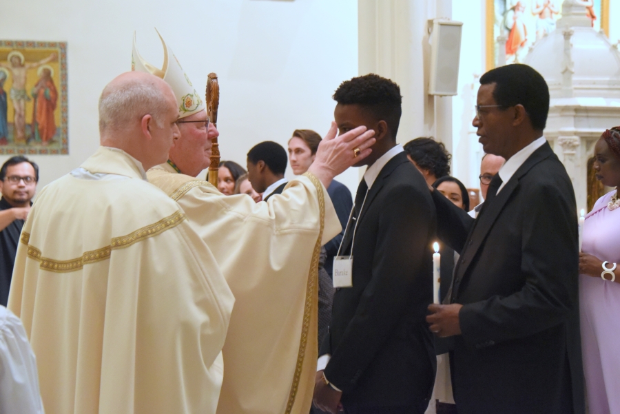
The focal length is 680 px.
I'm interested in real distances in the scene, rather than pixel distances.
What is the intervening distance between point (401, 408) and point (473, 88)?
323 inches

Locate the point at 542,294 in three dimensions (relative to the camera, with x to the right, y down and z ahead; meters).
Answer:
(0.71, 0.27, 2.06)

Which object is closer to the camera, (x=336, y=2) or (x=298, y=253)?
(x=298, y=253)

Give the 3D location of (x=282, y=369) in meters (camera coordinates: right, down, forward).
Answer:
(-0.10, 0.59, 2.47)

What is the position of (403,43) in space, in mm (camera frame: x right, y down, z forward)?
(812, -1426, 5887)

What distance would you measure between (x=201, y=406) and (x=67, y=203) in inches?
28.5

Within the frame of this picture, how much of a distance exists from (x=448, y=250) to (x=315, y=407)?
4.75 feet

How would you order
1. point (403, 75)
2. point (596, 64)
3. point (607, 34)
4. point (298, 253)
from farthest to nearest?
point (607, 34), point (596, 64), point (403, 75), point (298, 253)

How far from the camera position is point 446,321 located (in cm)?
221

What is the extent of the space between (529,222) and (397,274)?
463 millimetres

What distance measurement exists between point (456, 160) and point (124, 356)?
335 inches

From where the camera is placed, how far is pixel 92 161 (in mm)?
2078

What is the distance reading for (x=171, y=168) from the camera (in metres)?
2.70

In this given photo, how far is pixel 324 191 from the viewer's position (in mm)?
2547

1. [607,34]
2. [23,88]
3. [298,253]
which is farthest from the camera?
[607,34]

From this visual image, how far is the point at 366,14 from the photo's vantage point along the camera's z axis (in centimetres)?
616

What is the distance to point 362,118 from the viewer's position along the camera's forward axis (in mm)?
2480

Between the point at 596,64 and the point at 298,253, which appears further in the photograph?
the point at 596,64

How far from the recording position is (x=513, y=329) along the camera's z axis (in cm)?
211

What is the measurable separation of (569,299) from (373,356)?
66cm

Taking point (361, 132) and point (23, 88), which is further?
point (23, 88)

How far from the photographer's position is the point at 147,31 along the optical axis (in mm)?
7387

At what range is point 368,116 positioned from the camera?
2.48 metres
